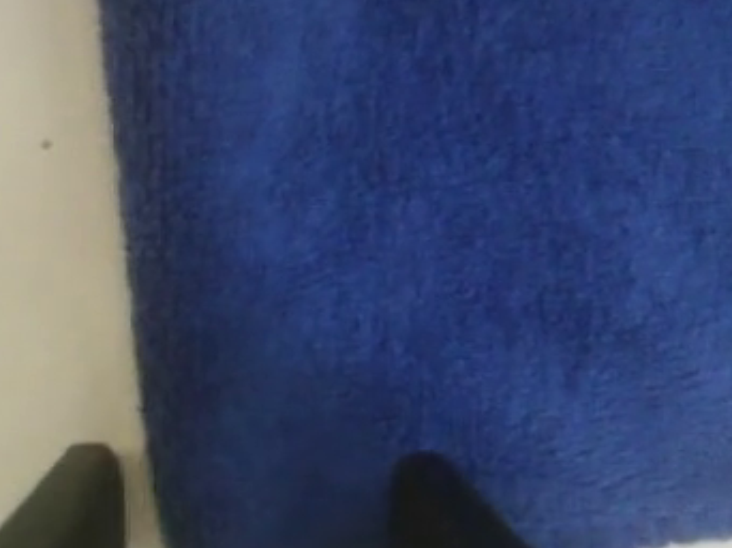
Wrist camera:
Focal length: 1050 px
What is the Euclidean distance between the surface at (x=28, y=150) and the surface at (x=1, y=474)? -> 0.038 metres
What's the 3D distance the surface at (x=617, y=26) to the surface at (x=176, y=489)? -> 0.076 metres
Depth to the surface at (x=176, y=489), please. -> 0.122 metres
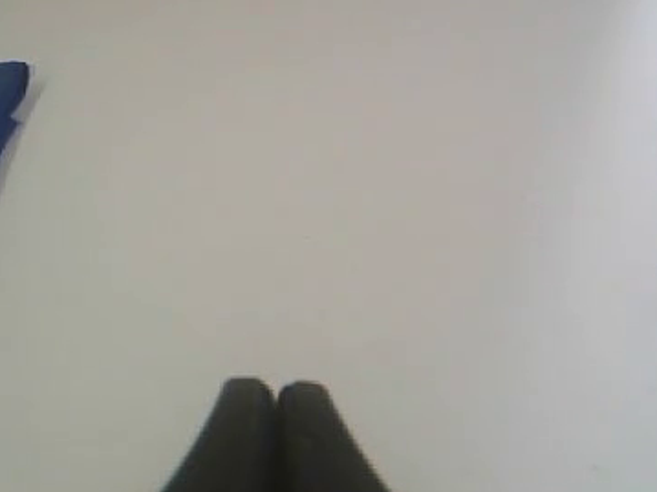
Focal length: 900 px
What is the Euclidean distance between the surface at (x=341, y=94) and the surface at (x=409, y=328)? -> 0.186 metres
What's the 3D distance the surface at (x=209, y=200) to the surface at (x=619, y=357)? -> 0.188 metres
Depth to the surface at (x=209, y=200), please. -> 0.418 metres
